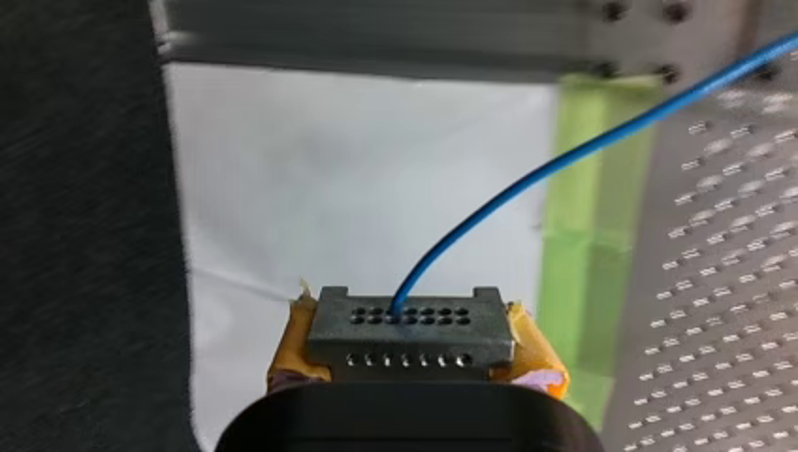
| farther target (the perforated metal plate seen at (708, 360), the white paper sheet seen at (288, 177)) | the white paper sheet |
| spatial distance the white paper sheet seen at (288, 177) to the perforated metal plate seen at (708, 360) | 297 mm |
